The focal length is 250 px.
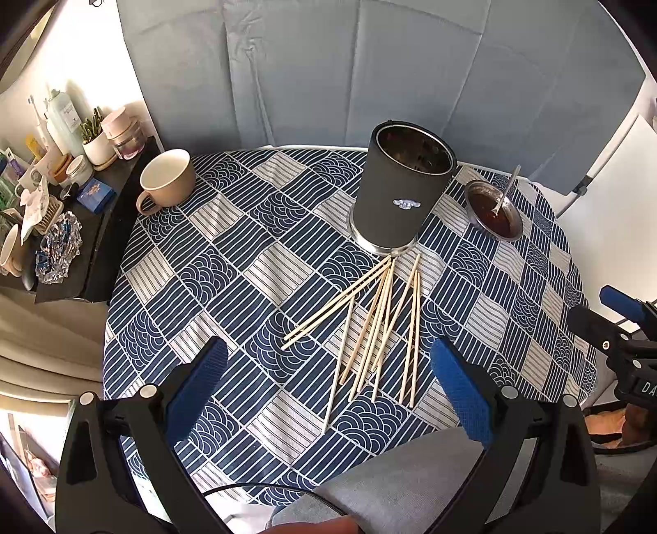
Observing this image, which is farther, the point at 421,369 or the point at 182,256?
the point at 182,256

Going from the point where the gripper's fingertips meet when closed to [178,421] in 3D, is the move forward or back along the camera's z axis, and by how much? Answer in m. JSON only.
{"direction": "back", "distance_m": 0.070}

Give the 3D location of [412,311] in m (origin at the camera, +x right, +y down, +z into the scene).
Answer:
(0.119, 0.062, 0.338)

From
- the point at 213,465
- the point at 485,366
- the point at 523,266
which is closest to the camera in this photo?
the point at 213,465

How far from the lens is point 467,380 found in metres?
0.077

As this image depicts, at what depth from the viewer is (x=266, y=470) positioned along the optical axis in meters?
0.228

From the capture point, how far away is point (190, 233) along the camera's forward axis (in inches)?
14.33

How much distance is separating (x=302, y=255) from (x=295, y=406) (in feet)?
0.681

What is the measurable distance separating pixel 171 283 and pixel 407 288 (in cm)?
34.6

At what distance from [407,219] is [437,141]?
11.4 cm

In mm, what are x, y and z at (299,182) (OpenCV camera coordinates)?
(-49, -151, 428)

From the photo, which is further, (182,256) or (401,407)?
(182,256)

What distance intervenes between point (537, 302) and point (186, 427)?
1.788 feet

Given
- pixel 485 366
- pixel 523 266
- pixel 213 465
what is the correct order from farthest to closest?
pixel 523 266 → pixel 485 366 → pixel 213 465

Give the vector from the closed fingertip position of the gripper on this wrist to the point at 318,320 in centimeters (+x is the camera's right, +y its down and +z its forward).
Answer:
(-1.1, 3.2, 18.9)

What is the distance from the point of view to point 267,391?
0.903 feet

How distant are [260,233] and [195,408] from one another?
31.9cm

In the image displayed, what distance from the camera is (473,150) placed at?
0.461m

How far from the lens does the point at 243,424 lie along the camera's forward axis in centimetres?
25.4

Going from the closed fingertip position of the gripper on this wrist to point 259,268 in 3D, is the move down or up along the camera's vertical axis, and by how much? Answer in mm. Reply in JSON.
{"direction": "up", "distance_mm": 34}

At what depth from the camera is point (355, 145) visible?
0.470 metres

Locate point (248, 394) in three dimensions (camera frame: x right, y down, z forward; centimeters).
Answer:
(-9.6, 15.5, 27.2)

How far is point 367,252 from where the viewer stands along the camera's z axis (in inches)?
14.84

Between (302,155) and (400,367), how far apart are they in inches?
16.13

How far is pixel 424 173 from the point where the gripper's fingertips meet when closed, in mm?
198

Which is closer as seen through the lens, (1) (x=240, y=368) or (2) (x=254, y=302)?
(1) (x=240, y=368)

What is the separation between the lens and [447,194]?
0.452m
